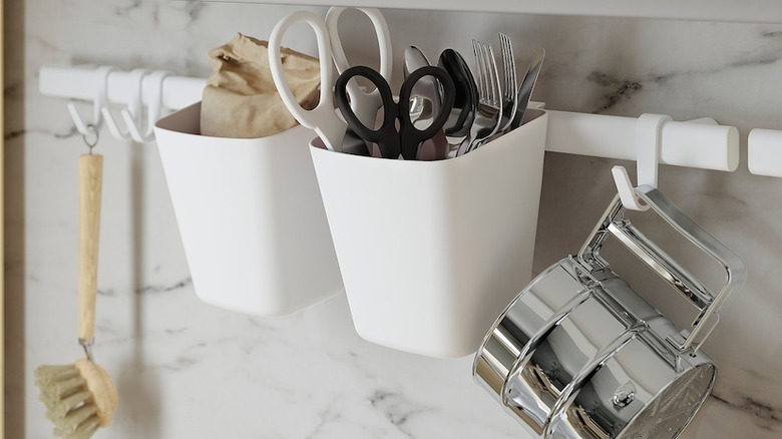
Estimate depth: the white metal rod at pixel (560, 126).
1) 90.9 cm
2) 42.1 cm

1

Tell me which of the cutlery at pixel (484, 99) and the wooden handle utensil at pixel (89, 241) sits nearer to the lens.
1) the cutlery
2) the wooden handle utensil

1

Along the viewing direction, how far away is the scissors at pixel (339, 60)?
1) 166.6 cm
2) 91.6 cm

2

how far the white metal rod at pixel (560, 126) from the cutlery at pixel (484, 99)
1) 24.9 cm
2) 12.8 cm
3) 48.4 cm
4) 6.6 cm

4

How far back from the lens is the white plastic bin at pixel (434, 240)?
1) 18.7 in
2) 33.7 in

2

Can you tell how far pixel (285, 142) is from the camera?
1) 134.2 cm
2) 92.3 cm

2

